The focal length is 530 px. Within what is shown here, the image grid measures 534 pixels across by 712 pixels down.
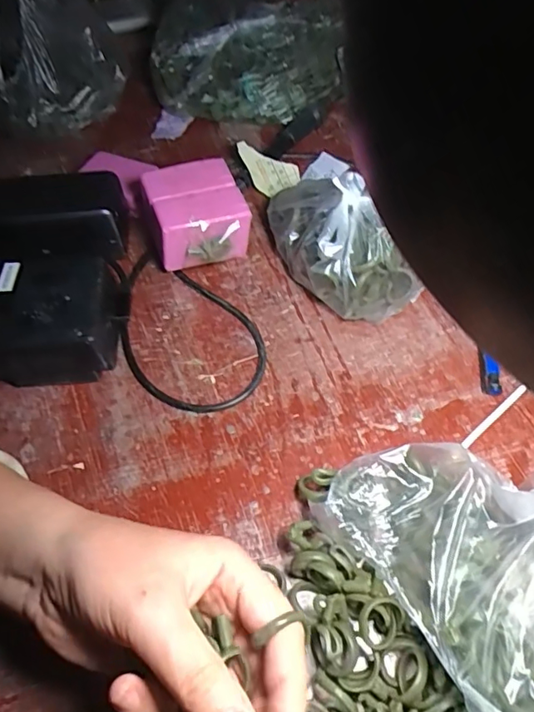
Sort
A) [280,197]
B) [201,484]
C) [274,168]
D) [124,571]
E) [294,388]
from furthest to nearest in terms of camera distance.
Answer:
1. [274,168]
2. [280,197]
3. [294,388]
4. [201,484]
5. [124,571]

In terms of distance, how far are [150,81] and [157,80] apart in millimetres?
16

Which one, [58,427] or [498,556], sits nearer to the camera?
[498,556]

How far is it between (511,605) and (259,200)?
352 mm

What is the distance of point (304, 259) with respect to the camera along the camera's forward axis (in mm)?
377

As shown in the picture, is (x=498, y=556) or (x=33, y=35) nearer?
(x=498, y=556)

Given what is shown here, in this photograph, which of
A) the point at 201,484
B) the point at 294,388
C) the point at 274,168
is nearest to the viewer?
the point at 201,484

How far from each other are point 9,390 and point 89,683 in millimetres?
194

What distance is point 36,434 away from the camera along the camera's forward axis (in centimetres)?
35.1

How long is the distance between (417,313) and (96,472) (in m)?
0.250

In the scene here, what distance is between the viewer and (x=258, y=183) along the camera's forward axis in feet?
1.518

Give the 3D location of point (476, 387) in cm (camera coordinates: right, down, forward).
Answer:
(14.2, 2.1, 35.8)

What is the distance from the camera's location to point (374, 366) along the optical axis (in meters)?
0.371

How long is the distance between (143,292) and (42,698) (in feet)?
0.869

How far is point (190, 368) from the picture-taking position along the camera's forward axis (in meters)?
0.375

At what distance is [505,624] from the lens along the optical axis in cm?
23.8

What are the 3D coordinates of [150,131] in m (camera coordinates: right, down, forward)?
(-0.116, -0.223, 0.522)

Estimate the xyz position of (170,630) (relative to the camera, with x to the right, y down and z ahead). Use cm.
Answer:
(-3.6, 10.3, 20.1)

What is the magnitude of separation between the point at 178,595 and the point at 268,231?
0.308 meters

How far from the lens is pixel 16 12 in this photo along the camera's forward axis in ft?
1.464

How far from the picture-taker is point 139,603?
205 millimetres

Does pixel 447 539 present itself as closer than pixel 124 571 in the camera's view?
No

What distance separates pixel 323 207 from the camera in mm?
370
